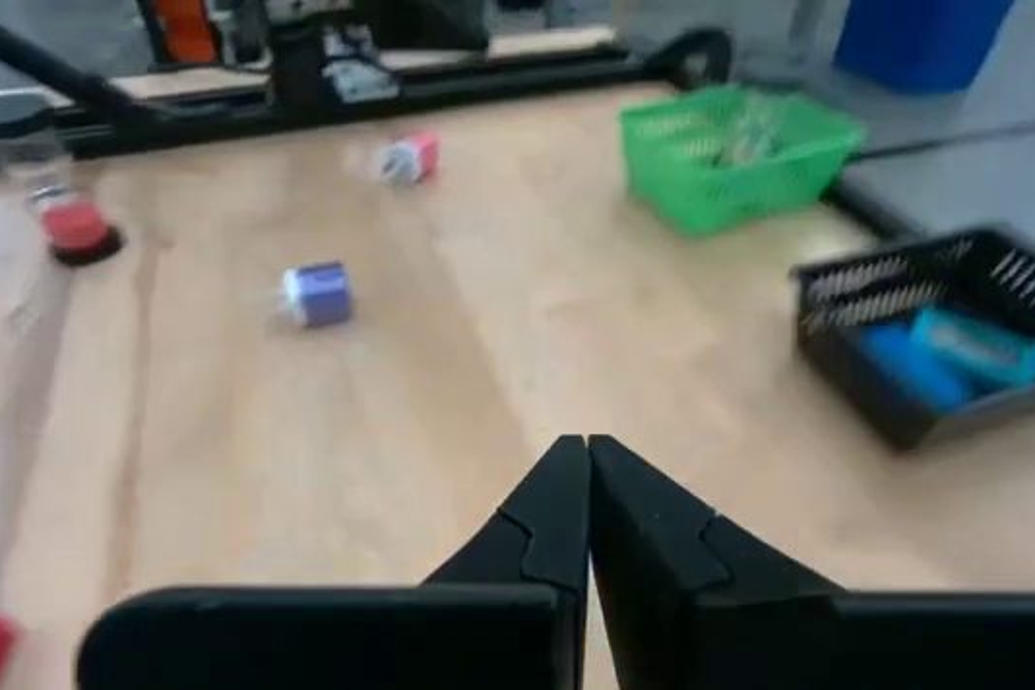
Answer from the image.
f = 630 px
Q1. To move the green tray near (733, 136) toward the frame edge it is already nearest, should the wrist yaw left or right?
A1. left

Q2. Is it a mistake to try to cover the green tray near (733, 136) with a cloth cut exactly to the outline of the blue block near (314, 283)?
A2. yes

